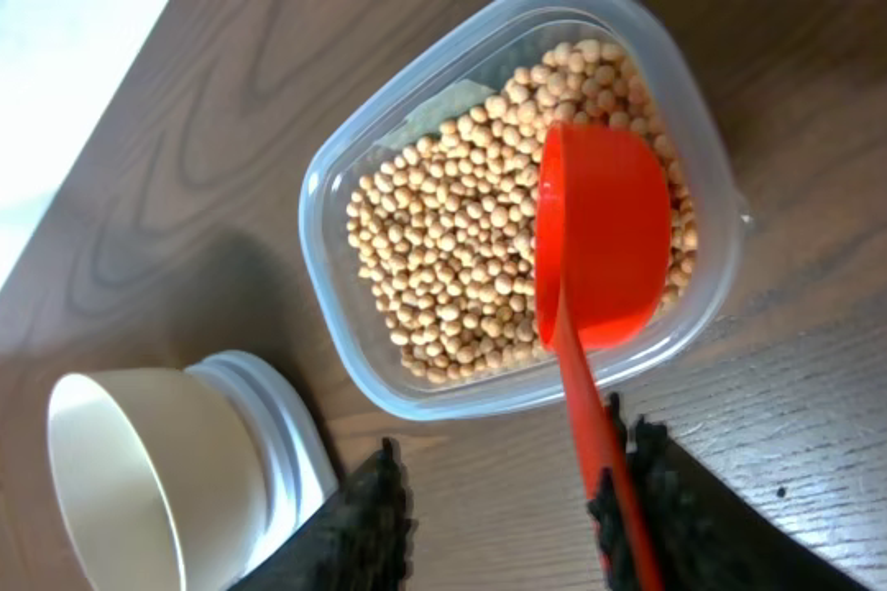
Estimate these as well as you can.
Q1. Is the scoop at a distance of less than 5.7 inches from the tips of the gripper fingers? (Y/N)
A1. Y

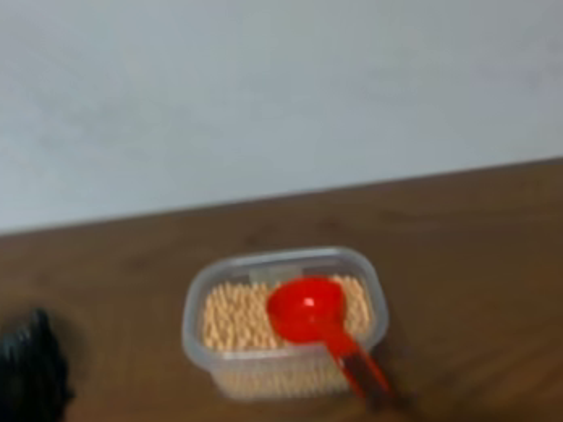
Q2. Is the scoop at a distance of less than 20 inches from the tips of the gripper fingers? (Y/N)
A2. Y

